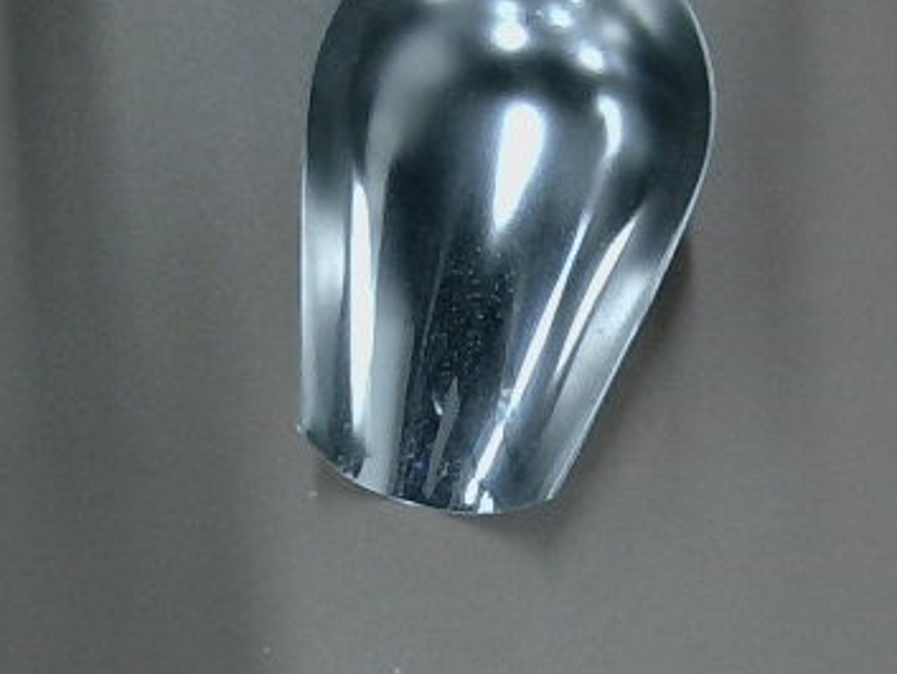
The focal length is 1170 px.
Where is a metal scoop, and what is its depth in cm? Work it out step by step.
Position in the image: (514, 105)
Edge pixels: (305, 184), (678, 231)
Apparent span = sqrt((678 - 305)**2 + (231 - 184)**2) = 376 px
Actual span ~ 9.3 cm
Distance from the camera = focal length * actual span / apparent span = 1170 * 9.3 / 376 = 28.9 cm
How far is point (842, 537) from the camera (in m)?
0.322
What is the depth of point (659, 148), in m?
0.286
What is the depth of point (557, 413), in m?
0.302
